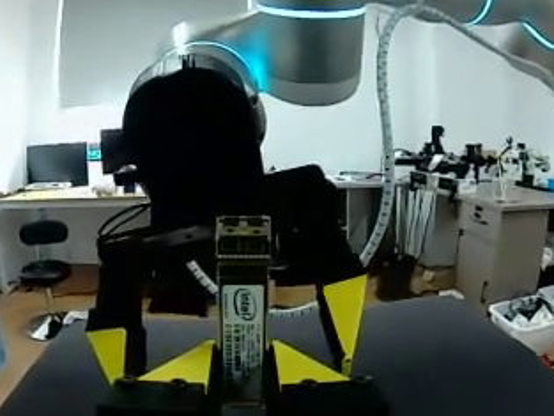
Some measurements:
The distance between the lens and pixel column 101, row 144 is 257 centimeters.
Going straight from pixel column 462, row 45 to pixel column 29, row 326 covers 393 centimeters.
Looking at pixel column 29, row 326 and pixel column 100, row 392, the camera sits closer to pixel column 100, row 392.
The distance between the lens and pixel column 462, row 45 is 276 centimeters.
The image puts pixel column 7, row 147 at a depth of 237 centimeters.
The camera is separated from pixel column 0, row 307 by 202 centimeters.
The vector from pixel column 508, row 399 to pixel column 7, row 147 has a length of 322 centimeters.
